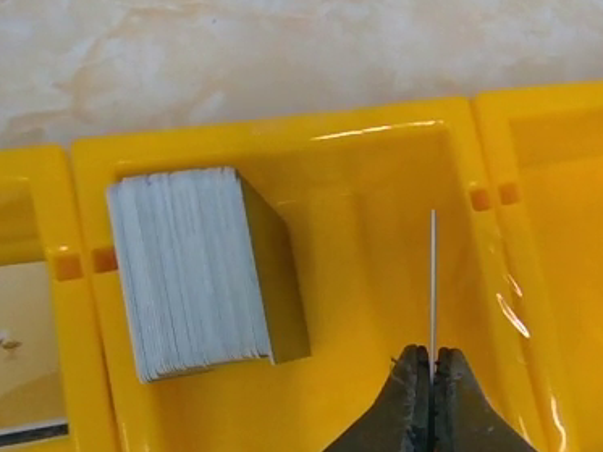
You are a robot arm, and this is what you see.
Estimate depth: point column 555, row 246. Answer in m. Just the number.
0.292
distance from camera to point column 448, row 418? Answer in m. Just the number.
0.100
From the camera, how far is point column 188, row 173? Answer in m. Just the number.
0.204
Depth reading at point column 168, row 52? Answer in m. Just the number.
0.297
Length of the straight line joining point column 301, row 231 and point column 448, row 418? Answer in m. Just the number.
0.188
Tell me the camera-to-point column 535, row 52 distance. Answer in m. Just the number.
0.312
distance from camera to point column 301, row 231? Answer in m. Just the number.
0.285
